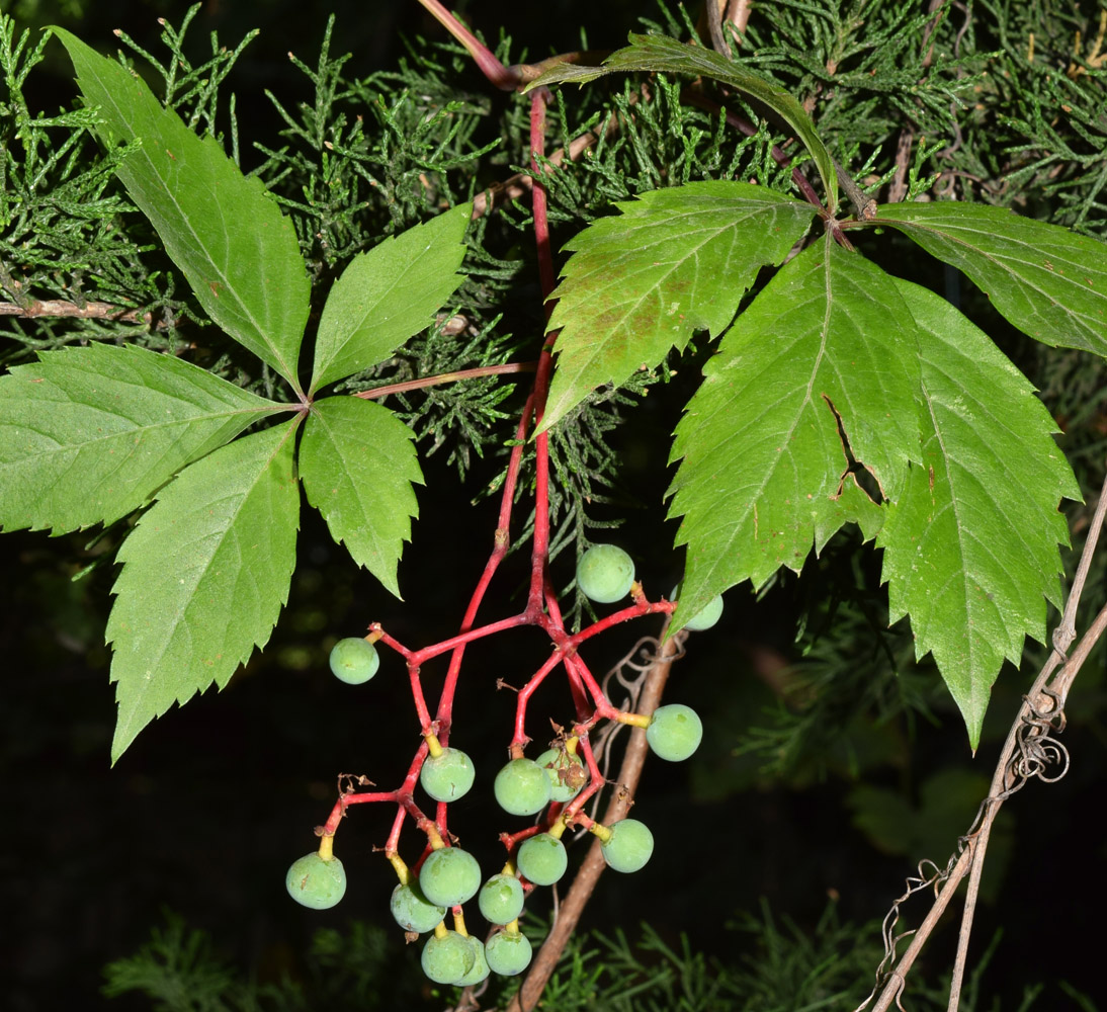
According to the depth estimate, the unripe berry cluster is 18 cm from the camera.
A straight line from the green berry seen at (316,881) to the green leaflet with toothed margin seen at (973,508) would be 10 cm long.
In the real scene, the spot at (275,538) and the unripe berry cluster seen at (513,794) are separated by 4 cm, point to point.
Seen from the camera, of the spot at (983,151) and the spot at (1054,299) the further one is the spot at (983,151).
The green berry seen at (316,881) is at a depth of 19 cm.
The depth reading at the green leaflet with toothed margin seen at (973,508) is 18 cm.
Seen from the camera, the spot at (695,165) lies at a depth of 21 cm.
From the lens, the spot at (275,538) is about 19 cm away.
